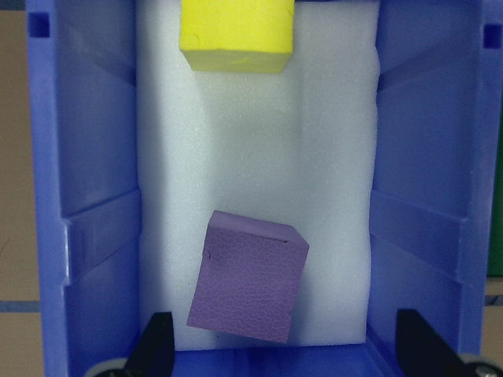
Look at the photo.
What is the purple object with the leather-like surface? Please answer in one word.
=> Block
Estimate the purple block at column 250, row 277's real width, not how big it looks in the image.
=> 0.058m
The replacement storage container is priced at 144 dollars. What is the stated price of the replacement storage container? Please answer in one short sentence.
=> The stated price is 144 dollars.
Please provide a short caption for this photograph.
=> Two coloured blocks in a blue bin
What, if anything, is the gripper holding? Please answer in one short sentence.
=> The gripper is not holding anything.
